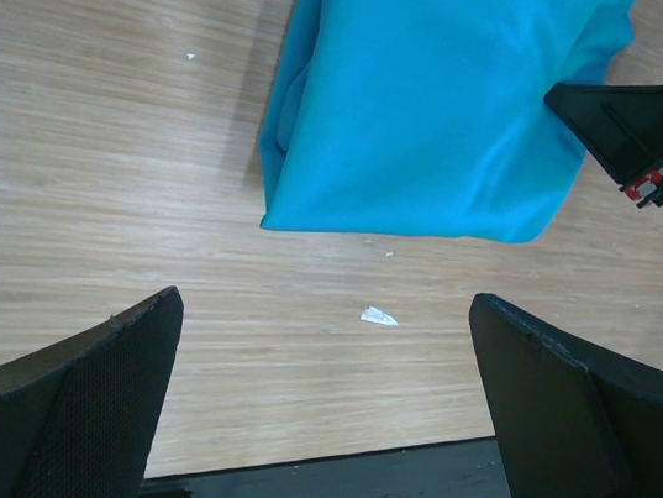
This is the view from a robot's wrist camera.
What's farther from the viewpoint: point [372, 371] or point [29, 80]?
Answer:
point [372, 371]
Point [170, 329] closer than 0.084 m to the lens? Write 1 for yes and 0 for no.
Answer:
0
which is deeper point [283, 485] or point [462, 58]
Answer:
point [283, 485]
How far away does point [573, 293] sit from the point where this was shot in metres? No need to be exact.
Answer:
approx. 0.44 m
